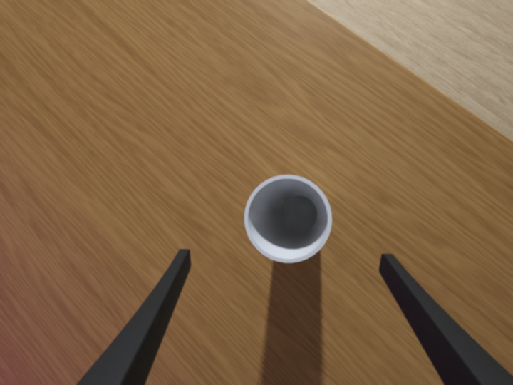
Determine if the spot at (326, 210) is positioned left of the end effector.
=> No.
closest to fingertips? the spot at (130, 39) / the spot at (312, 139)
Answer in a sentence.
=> Out of the spot at (130, 39) and the spot at (312, 139), the TCP is closer to the spot at (312, 139).
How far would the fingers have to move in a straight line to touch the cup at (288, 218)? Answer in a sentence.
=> The Euclidean distance from the gripper fingertips to the cup at (288, 218) is 19 centimetres.
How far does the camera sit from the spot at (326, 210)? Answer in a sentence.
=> The image puts the spot at (326, 210) at a depth of 22 centimetres.
